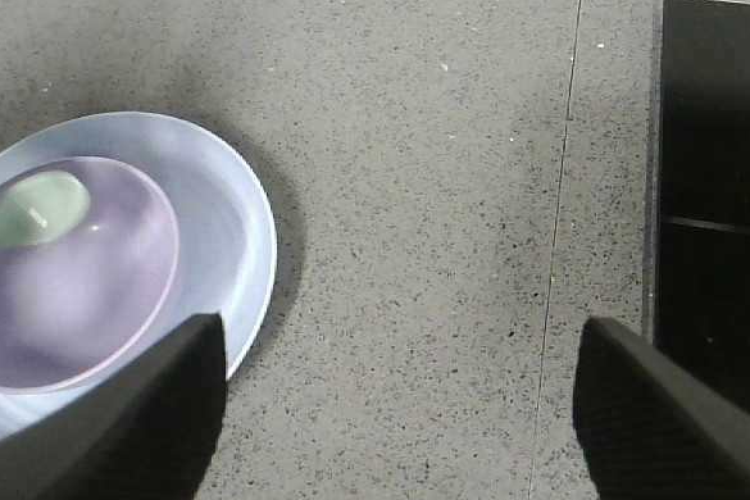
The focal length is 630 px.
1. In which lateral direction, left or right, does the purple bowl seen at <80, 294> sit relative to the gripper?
left
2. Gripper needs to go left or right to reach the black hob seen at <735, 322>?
right
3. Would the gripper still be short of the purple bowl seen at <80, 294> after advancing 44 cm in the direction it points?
Nope
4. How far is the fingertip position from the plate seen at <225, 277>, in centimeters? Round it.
29
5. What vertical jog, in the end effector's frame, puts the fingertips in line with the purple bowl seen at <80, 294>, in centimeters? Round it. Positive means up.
-12
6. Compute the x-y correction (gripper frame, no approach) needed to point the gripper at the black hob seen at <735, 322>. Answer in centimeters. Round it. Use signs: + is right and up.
19, -12
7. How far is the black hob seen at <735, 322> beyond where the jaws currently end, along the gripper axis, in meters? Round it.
0.21
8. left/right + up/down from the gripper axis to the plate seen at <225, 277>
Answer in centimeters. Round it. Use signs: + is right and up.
-11, -11
